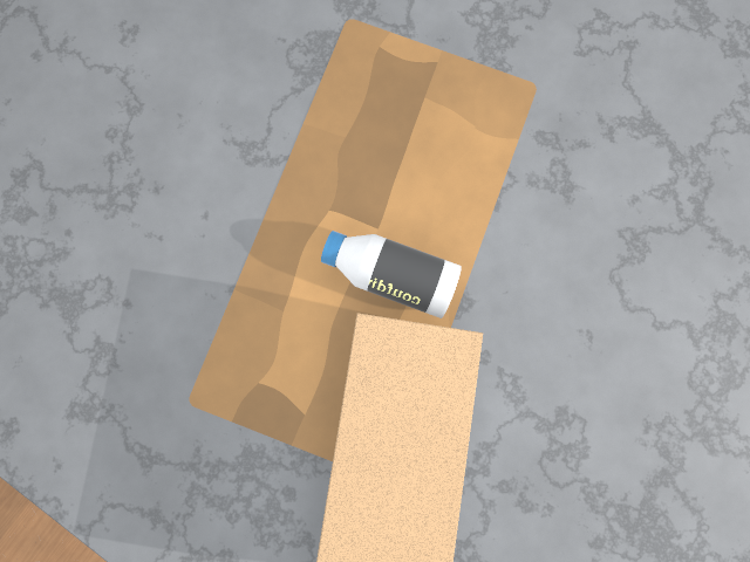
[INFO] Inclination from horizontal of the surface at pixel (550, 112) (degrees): 0
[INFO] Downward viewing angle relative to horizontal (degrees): 83
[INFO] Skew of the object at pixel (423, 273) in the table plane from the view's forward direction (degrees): 70
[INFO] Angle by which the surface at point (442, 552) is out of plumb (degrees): 90
